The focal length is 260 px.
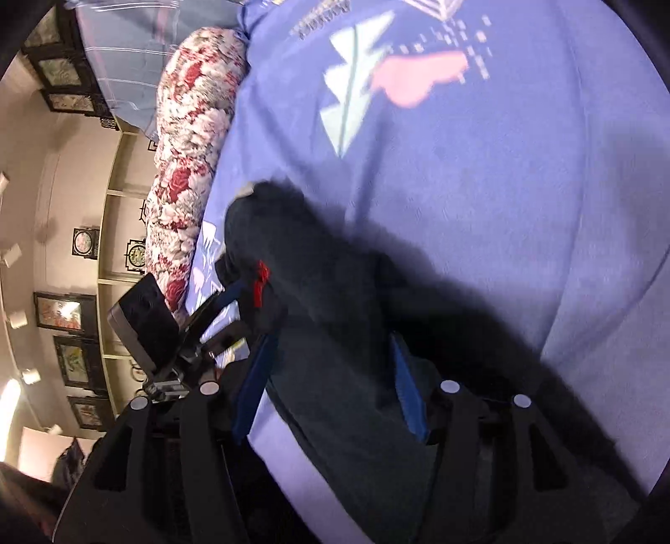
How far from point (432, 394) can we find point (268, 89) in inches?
17.55

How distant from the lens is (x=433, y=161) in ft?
0.470

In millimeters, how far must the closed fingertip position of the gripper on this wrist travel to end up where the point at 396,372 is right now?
37

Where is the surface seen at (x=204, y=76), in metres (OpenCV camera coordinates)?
(-0.295, -0.456, 0.412)

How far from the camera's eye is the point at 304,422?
0.580ft

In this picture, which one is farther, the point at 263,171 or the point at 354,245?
the point at 263,171

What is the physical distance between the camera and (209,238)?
0.503 meters

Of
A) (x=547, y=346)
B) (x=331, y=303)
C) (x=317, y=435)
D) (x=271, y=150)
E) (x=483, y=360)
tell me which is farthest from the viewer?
(x=271, y=150)

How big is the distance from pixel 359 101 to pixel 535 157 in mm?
160

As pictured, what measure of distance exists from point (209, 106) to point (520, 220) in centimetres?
62.5

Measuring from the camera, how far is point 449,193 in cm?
13.5

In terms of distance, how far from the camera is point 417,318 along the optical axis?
130 millimetres

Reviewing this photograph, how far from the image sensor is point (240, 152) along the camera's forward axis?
16.24 inches

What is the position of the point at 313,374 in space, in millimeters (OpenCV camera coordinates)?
(-14, 75, 180)

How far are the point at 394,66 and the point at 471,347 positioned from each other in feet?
0.717

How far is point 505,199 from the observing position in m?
0.109

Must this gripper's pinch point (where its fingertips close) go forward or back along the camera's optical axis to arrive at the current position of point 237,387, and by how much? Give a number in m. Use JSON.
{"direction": "back", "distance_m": 0.051}

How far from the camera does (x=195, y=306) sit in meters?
0.540

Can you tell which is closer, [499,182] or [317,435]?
[499,182]

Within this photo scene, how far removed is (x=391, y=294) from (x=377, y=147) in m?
0.116

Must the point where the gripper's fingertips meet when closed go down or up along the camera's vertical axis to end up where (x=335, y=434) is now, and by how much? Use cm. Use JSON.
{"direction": "down", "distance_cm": 7.8}

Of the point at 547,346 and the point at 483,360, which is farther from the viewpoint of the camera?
the point at 483,360

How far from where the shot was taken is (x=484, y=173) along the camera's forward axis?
11.7 centimetres

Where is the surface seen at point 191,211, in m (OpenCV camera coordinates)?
(-0.332, -0.147, 0.536)

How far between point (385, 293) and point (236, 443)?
106mm

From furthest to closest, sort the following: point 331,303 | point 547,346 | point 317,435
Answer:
point 317,435, point 331,303, point 547,346

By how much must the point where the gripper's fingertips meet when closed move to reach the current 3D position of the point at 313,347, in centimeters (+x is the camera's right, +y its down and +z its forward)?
(-1.5, 1.8, 5.6)
